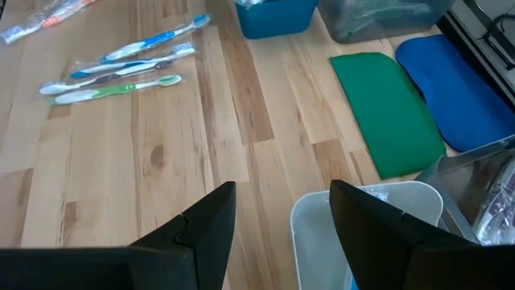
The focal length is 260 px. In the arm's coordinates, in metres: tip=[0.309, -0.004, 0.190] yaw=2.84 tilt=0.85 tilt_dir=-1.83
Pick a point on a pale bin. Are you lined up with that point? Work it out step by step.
Pale bin: pixel (315, 242)
Where the gripper would land if it went straight down: (281, 246)
Offset right in the image ≈ 0.037 m
Offset up in the image ≈ 0.005 m
Image right, in the arm's axes = (cos(yaw), sin(yaw)) = (cos(2.84), sin(2.84)) = (-0.955, 0.297)
Image up, in the arm's axes = (-sin(yaw), cos(yaw)) = (-0.297, -0.955)
Move = offset right · image right + offset up · image up = 0.037 · (-0.955, 0.297) + 0.005 · (-0.297, -0.955) = (-0.037, 0.006) m
Goal = tip + move = (0.309, -0.004) + (-0.037, 0.006) = (0.272, 0.002) m
Length of the move = √((-0.037)² + 0.006²) = 0.037 m
Lined up (within 0.02 m)? 0.037 ≥ 0.02, so no
